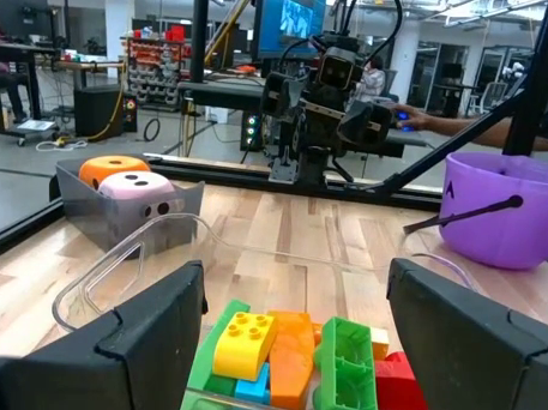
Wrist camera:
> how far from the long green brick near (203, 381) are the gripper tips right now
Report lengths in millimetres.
189
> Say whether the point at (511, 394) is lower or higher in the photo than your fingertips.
lower
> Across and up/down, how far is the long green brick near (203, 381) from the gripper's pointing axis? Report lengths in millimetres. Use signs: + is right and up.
[-51, -145]
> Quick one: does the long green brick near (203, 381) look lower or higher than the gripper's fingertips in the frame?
lower
